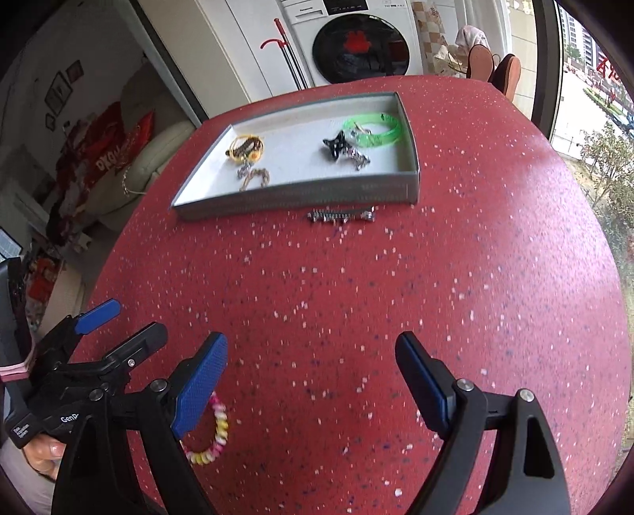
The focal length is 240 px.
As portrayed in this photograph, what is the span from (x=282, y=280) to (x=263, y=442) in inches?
5.19

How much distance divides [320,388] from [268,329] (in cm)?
6.3

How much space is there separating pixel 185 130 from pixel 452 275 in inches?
55.04

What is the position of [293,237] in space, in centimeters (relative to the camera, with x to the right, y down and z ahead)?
(-1.6, -3.0, 22.6)

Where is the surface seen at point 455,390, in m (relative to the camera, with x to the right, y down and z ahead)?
(0.051, 0.042, 0.066)

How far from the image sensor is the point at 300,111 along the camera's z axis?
329mm

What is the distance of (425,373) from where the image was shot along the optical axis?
0.257ft

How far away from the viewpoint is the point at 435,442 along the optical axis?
109mm

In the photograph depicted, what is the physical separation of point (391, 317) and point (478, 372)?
0.248ft

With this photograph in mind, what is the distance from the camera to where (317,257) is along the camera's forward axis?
20.6 cm

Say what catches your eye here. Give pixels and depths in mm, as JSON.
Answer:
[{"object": "tabletop", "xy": [357, 301], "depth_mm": 176}]

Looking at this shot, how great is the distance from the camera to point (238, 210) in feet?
0.851

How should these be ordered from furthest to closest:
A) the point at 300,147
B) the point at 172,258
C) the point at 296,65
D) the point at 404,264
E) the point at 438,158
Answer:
1. the point at 296,65
2. the point at 300,147
3. the point at 172,258
4. the point at 438,158
5. the point at 404,264

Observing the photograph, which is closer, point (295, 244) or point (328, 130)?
point (295, 244)

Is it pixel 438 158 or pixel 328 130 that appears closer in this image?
pixel 438 158

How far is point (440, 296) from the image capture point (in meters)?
0.157

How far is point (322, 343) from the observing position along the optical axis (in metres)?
0.168

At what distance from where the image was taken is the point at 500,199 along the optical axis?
0.577 ft
